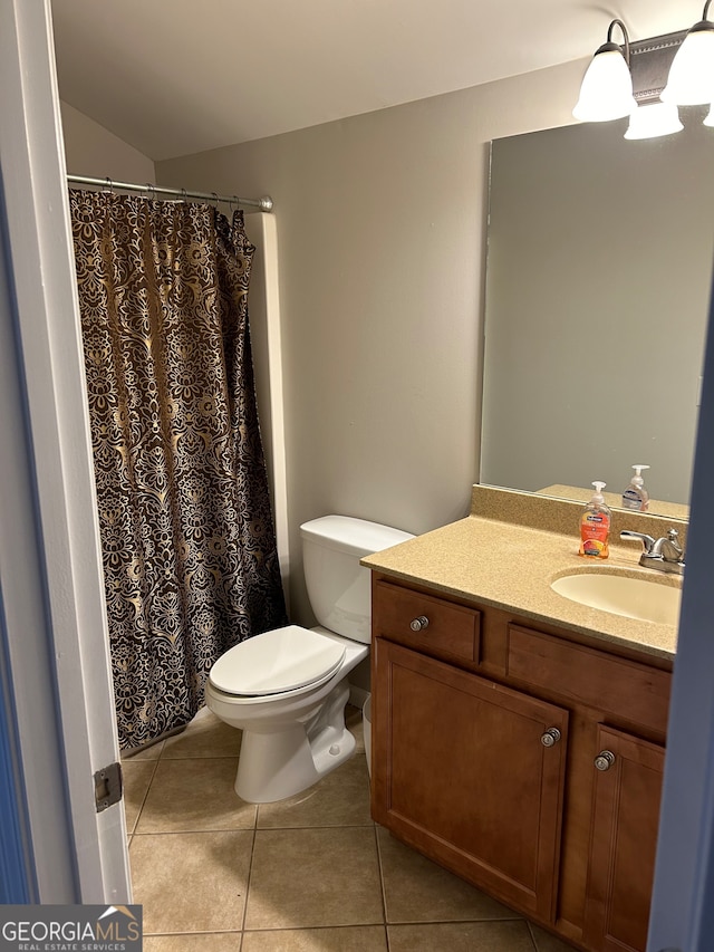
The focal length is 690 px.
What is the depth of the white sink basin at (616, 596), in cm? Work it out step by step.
Endpoints: (551, 583), (679, 607)
Actual size ≈ 32.9 cm
Size in pixels = √((679 − 551)² + (607 − 583)²) = 130 px
Distance = focal length × actual size / size in pixels = 690 × 32.9 / 130 = 174.6 cm
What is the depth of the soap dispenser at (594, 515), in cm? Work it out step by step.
Endpoints: (597, 481), (593, 558)
Actual size ≈ 20.3 cm
Size in pixels = √((597 − 593)² + (558 − 481)²) = 77 px
Distance = focal length × actual size / size in pixels = 690 × 20.3 / 77 = 181.9 cm
